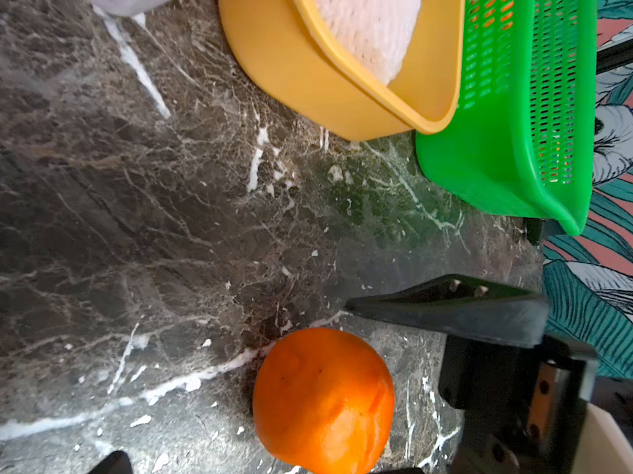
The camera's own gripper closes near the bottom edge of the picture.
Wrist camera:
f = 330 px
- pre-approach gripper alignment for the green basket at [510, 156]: right 162 millimeters and up 57 millimeters
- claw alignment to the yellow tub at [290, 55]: right 2 millimeters and up 107 millimeters
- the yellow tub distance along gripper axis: 117 millimeters
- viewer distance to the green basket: 236 millimeters
